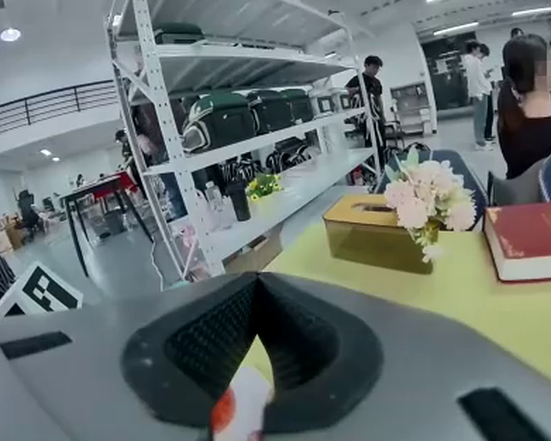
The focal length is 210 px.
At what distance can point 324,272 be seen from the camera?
0.44 metres

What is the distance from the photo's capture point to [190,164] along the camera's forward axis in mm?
688

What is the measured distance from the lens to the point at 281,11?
102.4cm

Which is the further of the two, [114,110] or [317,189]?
[114,110]

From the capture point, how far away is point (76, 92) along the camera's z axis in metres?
3.77

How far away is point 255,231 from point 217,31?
143.4 centimetres

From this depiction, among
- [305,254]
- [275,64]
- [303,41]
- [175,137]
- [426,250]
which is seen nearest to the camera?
[426,250]

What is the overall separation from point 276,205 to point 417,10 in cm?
555.5

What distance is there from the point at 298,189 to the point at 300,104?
1.860 feet

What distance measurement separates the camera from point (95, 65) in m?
3.50

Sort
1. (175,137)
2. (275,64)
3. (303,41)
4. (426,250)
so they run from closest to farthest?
(426,250)
(175,137)
(275,64)
(303,41)

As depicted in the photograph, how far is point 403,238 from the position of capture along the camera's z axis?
340mm

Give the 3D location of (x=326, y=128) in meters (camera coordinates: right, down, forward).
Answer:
(0.603, -1.031, 2.265)

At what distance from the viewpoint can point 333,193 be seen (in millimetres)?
2349

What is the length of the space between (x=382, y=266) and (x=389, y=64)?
19.515ft

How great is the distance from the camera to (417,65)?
3.75 metres

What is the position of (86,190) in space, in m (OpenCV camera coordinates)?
(-1.712, -0.183, 1.513)

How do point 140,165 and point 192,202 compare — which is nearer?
point 192,202

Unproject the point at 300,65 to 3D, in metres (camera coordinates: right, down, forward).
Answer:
(0.188, -1.005, 1.158)

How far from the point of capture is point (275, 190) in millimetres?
1073

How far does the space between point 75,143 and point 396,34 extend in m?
9.27

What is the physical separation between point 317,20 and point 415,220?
6.200 ft

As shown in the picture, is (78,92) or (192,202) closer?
(192,202)
